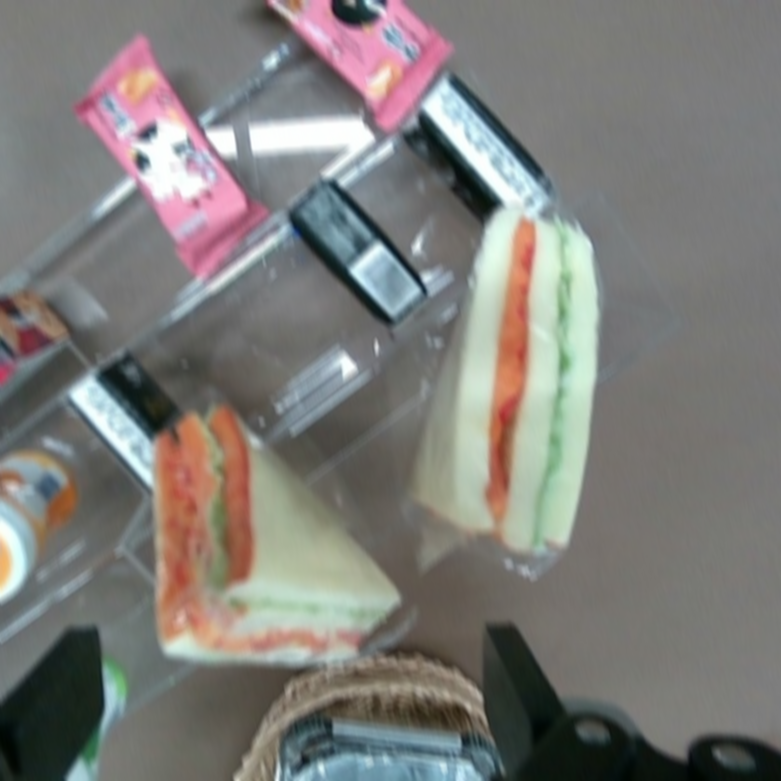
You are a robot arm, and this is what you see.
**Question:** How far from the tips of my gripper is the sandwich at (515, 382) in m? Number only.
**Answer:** 0.14

